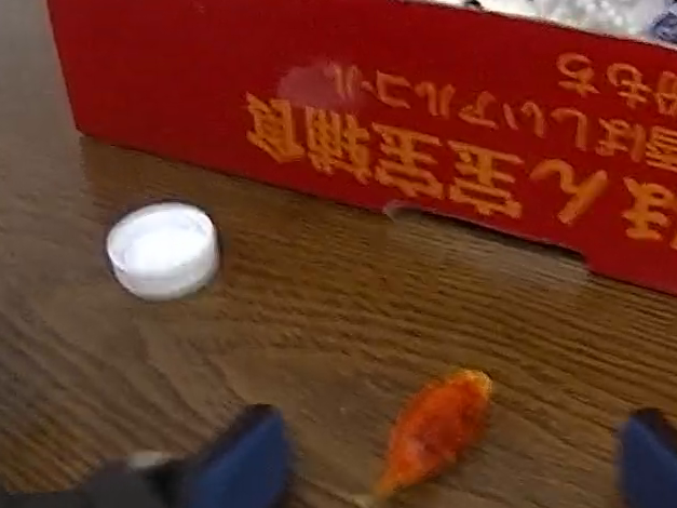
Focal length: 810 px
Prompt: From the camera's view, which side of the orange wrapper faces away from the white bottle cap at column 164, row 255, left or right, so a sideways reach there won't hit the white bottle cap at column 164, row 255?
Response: right

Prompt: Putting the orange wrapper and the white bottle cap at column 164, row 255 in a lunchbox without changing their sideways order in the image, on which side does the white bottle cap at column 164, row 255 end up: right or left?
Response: left

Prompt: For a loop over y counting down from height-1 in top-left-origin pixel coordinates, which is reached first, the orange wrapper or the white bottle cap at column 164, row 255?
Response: the orange wrapper

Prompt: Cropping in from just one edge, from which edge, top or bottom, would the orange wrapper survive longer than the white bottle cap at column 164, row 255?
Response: top

